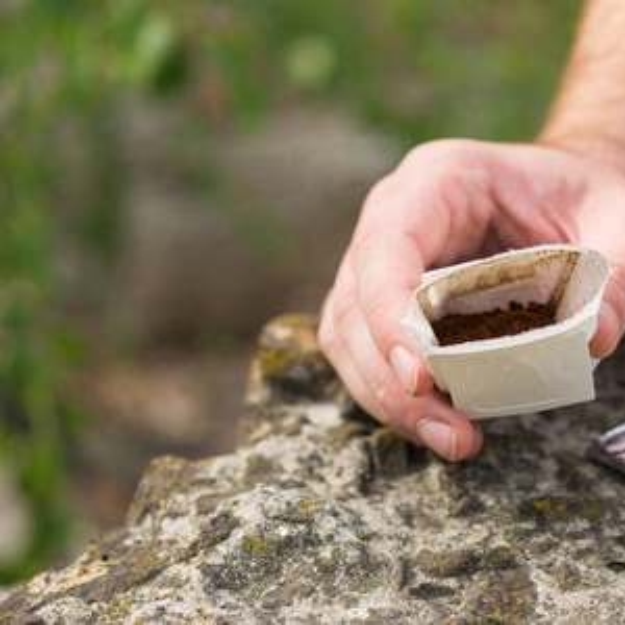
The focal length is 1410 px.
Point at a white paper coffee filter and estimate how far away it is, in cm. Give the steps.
Location: (523, 353)
Edge pixels: (430, 365), (605, 284)
Span in pixels = sqrt((605 - 430)**2 + (365 - 284)**2) = 193 px
Actual span ~ 7.0 cm
Distance from the camera = focal length * actual span / span in pixels = 1410 * 7.0 / 193 = 51.1 cm
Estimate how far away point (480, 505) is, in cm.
55.9
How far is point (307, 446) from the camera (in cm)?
59.4
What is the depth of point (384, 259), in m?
0.543
